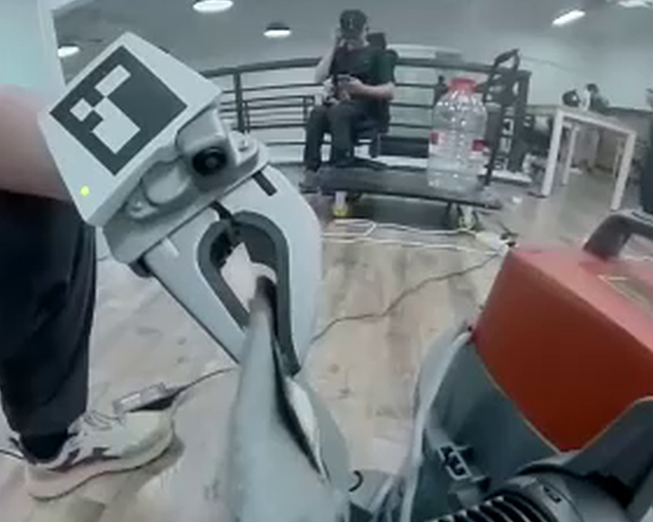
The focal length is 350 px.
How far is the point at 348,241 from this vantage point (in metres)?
1.677

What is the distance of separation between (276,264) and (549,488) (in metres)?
0.174

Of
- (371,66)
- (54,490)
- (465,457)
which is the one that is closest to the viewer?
(465,457)

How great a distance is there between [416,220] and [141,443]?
186.7 centimetres

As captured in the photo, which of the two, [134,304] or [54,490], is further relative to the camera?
[134,304]

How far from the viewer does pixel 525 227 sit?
2.186m

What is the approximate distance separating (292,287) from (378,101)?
10.006 ft

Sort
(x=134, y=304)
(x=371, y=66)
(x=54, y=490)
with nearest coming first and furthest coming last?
1. (x=54, y=490)
2. (x=134, y=304)
3. (x=371, y=66)

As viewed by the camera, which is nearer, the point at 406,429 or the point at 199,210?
the point at 199,210

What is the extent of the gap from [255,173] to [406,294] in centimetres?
106.5

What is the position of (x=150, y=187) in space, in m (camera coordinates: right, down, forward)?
(-0.095, -0.045, 0.185)

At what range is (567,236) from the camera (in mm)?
2139

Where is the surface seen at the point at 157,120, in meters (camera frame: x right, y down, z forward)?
(-0.082, -0.076, 0.171)

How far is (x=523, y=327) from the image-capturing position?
7.47 inches

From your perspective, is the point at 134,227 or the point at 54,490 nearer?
the point at 134,227

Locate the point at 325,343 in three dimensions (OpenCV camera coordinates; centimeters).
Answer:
(0.0, 21.3, 90.6)

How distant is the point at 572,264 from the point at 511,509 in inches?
6.10

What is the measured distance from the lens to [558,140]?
11.270 feet

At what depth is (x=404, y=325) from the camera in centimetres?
102.5

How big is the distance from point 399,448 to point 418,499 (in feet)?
1.480

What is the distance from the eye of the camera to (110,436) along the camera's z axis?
46.0cm

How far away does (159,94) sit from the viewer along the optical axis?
6.79 inches

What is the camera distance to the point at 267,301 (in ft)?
0.673
